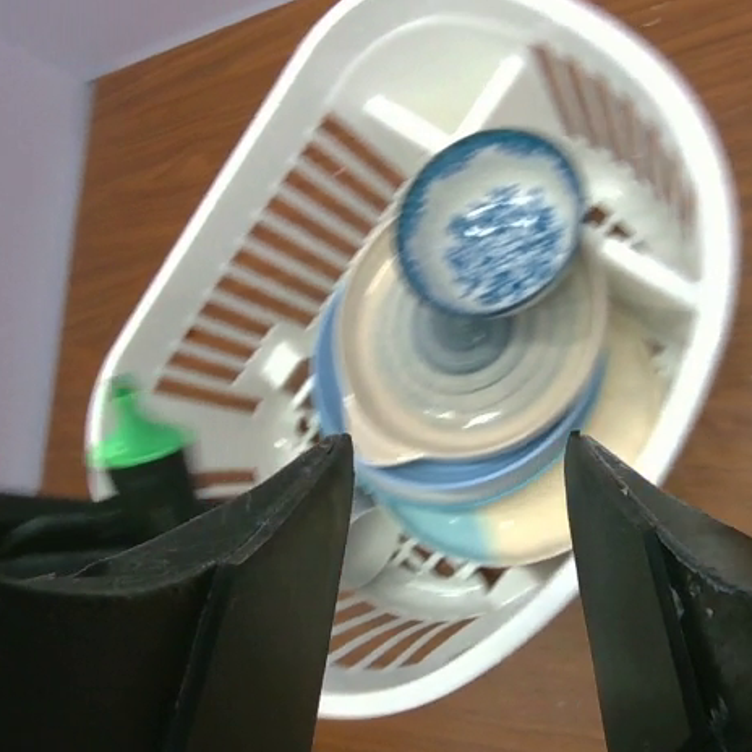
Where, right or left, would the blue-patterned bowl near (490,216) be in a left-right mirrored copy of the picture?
Left

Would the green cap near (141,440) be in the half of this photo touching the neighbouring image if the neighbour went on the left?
Yes

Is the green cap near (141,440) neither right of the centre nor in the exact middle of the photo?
Yes

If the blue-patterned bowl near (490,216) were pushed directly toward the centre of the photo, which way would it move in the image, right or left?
Left

